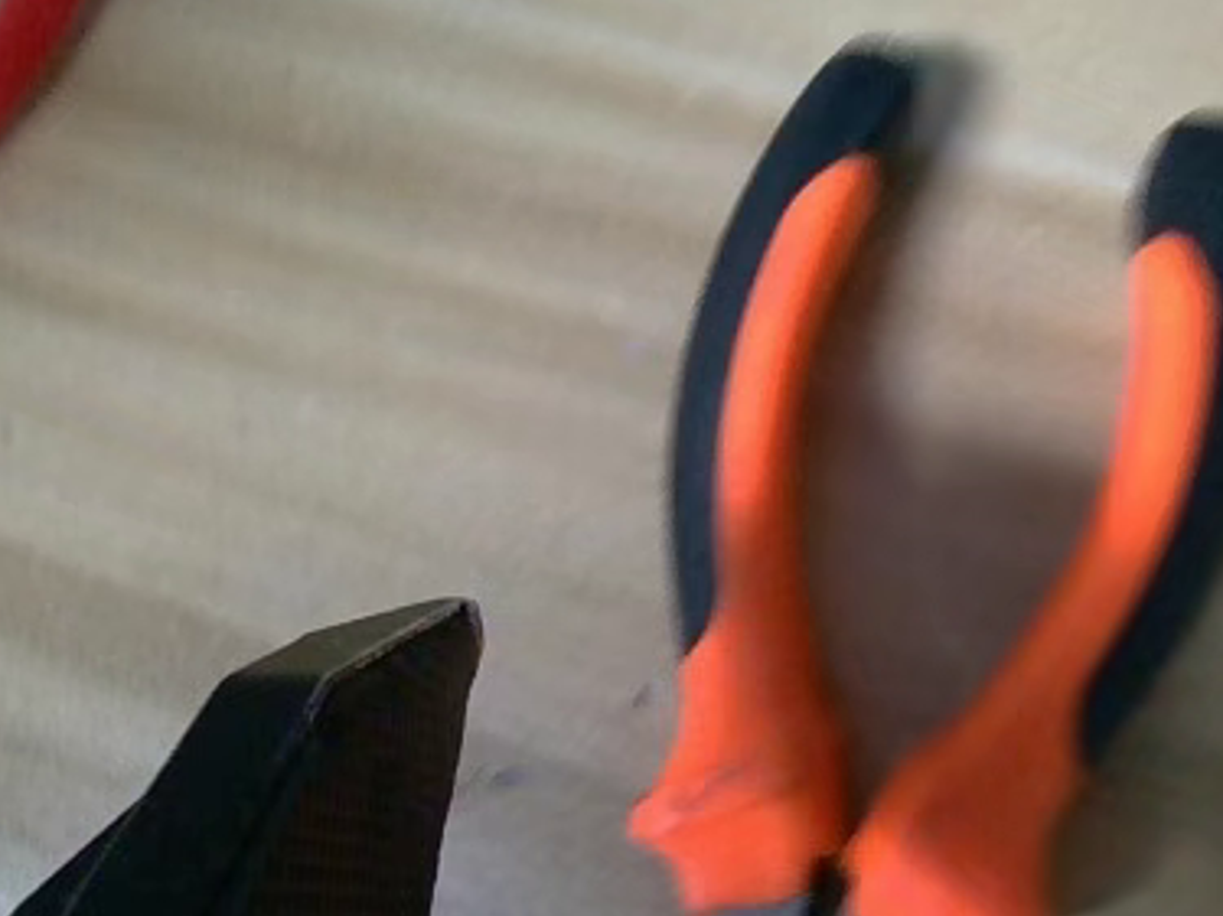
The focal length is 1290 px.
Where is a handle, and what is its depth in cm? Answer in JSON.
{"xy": [738, 813], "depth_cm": 12.0}
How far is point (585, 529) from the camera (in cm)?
14.7
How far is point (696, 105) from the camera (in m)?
0.152
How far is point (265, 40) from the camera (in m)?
0.164
